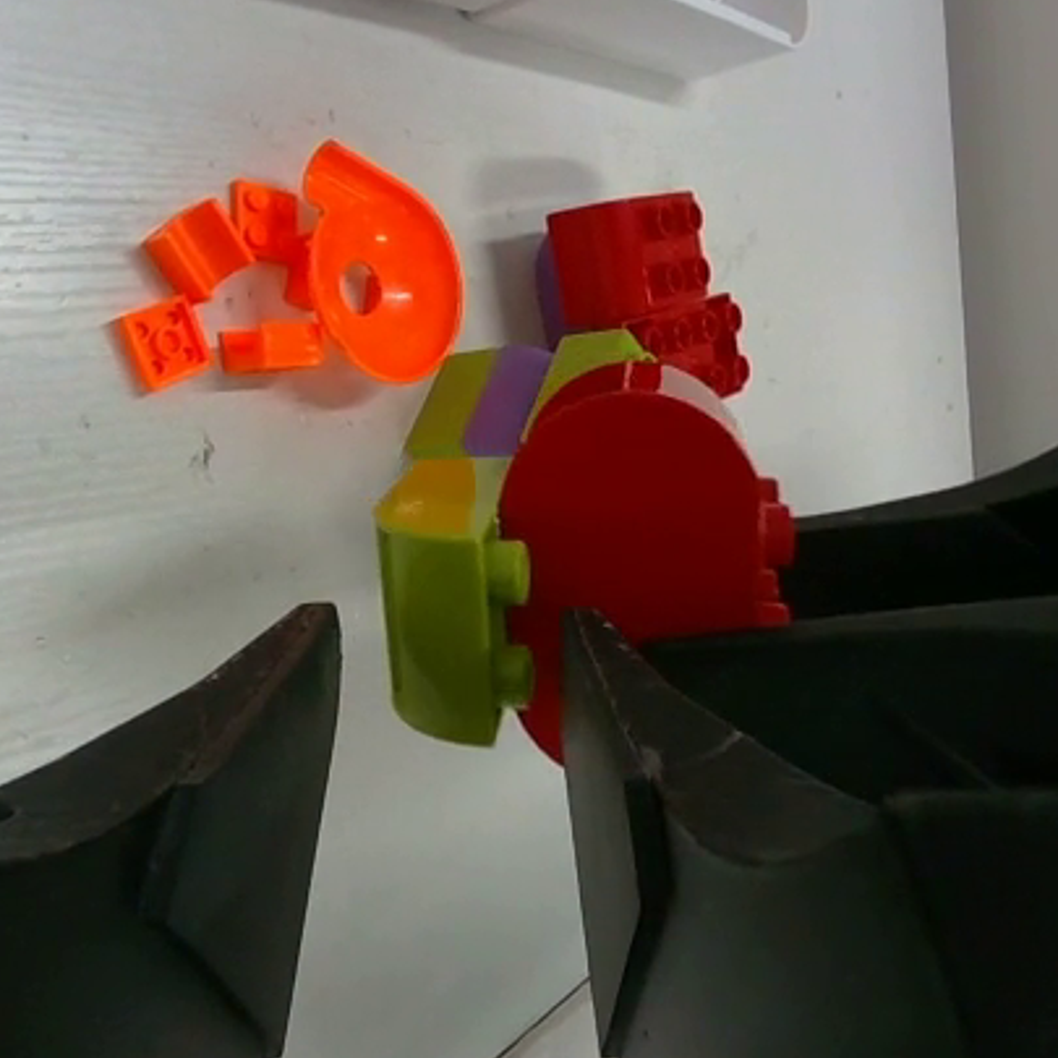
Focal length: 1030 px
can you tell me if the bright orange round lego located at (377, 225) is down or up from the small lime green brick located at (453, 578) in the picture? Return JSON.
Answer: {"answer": "up"}
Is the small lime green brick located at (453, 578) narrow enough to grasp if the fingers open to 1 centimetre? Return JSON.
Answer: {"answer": false}
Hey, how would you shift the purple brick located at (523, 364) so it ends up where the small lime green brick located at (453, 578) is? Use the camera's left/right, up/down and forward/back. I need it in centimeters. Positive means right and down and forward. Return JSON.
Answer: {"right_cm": -1.2, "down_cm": 4.6, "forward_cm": -11.2}
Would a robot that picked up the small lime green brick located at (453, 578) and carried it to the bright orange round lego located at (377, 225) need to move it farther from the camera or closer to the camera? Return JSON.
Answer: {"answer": "farther"}
